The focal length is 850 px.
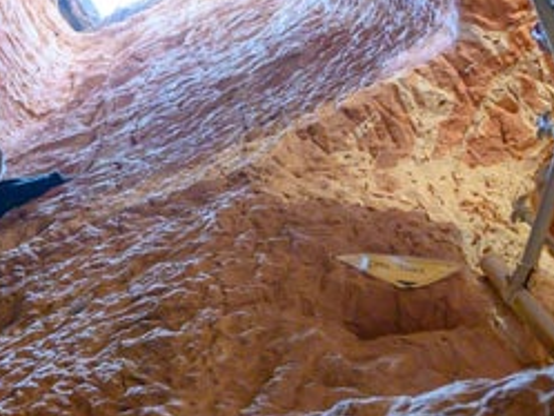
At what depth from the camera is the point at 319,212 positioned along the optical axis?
118 inches

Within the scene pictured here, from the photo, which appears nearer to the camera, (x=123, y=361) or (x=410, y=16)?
(x=123, y=361)

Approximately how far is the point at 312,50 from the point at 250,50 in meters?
0.66

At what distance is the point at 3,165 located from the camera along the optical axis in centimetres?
454

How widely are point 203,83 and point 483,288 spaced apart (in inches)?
103

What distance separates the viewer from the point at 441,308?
2.56 meters

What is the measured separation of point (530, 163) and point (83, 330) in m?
1.74

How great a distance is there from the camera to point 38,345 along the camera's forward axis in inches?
107

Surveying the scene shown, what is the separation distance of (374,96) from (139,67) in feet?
9.41

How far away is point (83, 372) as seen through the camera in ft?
8.16

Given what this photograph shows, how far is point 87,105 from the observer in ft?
18.4

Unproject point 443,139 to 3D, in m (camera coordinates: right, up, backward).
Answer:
(0.63, 0.27, -3.41)

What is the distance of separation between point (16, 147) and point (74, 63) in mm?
2062

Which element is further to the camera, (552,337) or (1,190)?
(1,190)

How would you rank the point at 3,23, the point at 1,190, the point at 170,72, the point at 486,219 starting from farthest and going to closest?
the point at 3,23
the point at 170,72
the point at 1,190
the point at 486,219

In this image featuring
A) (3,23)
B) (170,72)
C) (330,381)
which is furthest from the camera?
(3,23)

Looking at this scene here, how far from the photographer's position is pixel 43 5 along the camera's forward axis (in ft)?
25.7

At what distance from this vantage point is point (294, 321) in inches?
99.0

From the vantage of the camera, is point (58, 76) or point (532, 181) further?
point (58, 76)

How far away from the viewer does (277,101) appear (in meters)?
4.05

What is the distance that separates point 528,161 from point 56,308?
1.80 meters

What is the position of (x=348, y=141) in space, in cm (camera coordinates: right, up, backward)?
(27, 27, -344)

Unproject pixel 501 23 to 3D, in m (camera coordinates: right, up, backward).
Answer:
(0.91, 0.76, -3.62)
